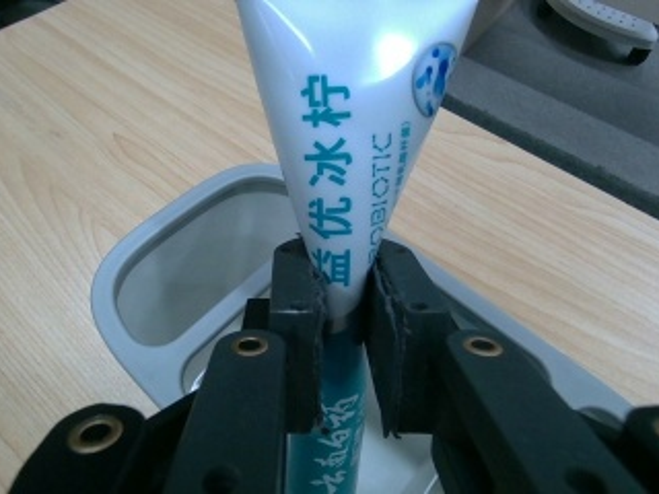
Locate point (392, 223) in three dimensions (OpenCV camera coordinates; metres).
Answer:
(0.039, -0.015, 0.284)

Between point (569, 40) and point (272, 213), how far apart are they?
1.782m

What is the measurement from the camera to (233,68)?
34.5 cm

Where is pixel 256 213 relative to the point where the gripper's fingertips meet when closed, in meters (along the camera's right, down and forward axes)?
(-0.027, -0.018, 0.041)

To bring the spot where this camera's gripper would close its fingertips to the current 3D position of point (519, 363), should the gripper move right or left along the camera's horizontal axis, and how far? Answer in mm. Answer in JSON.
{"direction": "right", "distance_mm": 27}

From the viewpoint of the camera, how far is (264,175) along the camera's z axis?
0.142 meters

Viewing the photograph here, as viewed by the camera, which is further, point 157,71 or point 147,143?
point 157,71

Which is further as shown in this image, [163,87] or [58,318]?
[163,87]

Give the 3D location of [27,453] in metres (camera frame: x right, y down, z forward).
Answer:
(-0.134, 0.092, 0.188)

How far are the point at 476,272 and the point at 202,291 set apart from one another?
6.77 inches

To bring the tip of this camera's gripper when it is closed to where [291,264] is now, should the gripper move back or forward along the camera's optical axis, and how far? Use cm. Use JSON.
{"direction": "back", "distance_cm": 2.0}

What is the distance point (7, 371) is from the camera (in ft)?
0.673

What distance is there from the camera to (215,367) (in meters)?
0.065

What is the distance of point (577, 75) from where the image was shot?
1459mm

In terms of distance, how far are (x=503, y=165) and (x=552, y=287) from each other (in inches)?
3.79

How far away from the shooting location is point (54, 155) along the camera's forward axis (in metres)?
0.278

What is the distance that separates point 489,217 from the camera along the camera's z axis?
29.4cm

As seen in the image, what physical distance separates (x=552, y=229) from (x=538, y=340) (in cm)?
19.8

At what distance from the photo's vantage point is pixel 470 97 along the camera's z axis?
134.1 cm

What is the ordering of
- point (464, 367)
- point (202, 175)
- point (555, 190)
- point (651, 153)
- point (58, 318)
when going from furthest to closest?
point (651, 153) → point (555, 190) → point (202, 175) → point (58, 318) → point (464, 367)

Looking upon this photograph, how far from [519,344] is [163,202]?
0.219m

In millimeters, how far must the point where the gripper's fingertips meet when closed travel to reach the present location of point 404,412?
42

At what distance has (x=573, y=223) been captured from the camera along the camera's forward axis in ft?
0.985

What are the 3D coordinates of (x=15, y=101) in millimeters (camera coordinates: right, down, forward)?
(-222, -103, 300)

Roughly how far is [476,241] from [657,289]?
109mm

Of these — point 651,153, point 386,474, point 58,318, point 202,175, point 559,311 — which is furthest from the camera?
point 651,153

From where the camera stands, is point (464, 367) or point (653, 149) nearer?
point (464, 367)
